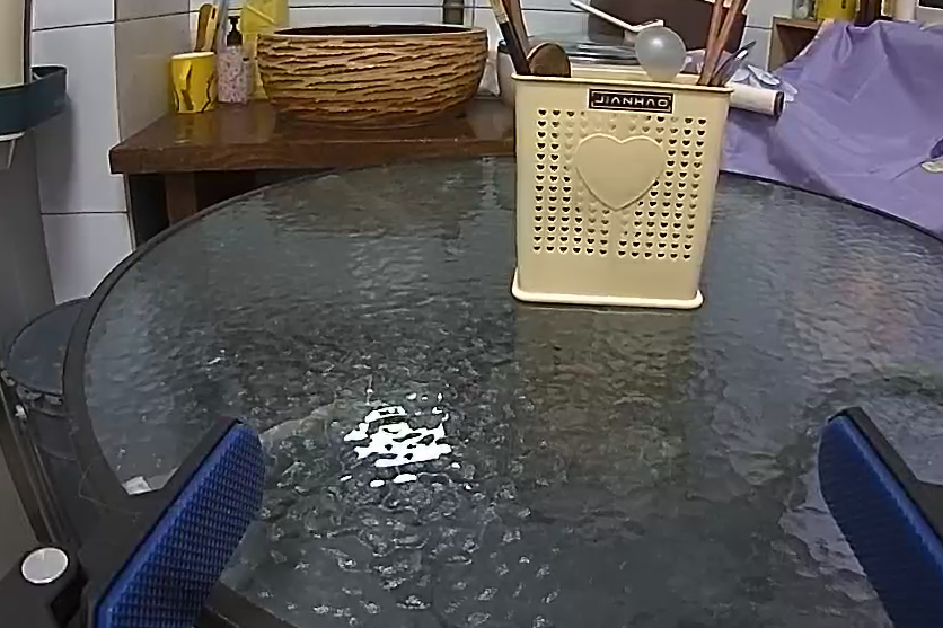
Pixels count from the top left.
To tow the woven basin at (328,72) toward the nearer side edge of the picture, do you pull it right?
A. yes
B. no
B
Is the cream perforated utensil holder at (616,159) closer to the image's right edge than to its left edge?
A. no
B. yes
B
